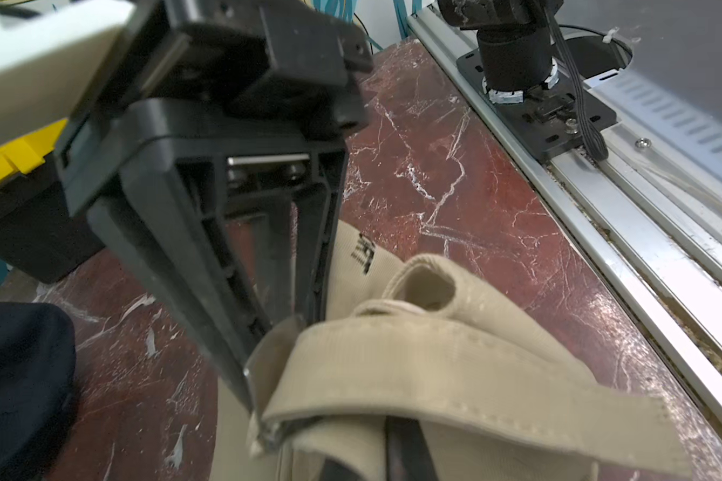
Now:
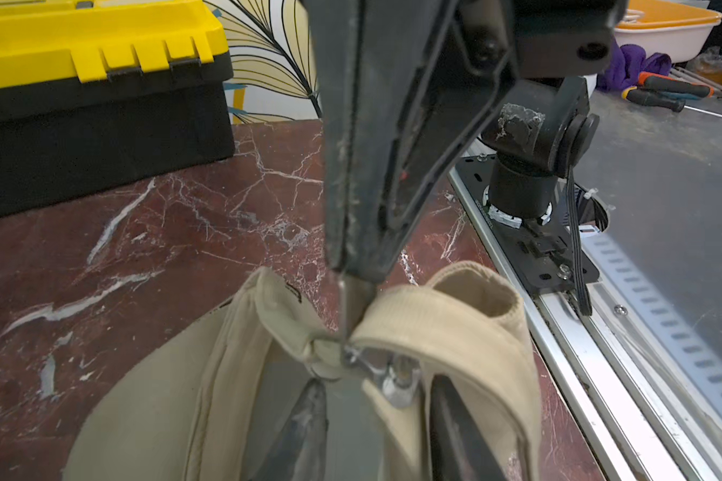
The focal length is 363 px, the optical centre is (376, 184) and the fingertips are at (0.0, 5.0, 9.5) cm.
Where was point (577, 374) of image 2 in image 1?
[595, 223]
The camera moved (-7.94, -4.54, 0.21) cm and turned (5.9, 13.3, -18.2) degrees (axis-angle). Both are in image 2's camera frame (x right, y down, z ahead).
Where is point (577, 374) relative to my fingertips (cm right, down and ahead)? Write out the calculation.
Same point in image 1: (595, 223)
Lens distortion: small
Corrected for the turn = (595, 223) rotated by (-5.9, -13.3, 18.2) degrees = (471, 305)
Shift in x = 471 - 577 = -106 px
Pixels from centre = 471 - 376 = 95 px
Depth = (focal length × move right - pixels from centre × move ahead) / shift = (363 × (-7.94) - 95 × 0.21) / (-106) = (-2882.22 - 19.95) / (-106) = -2902.17 / (-106) = 27.4 cm
Right of the camera ≈ 15.2 cm
Down from the camera ≈ 13.5 cm
From the fingertips = (right, down, depth) - fingertips = (15.2, 13.5, 27.4) - (0.0, 5.0, 9.5) = (15.2, 8.5, 17.9) cm
Would closing now pinch that exact spot? no
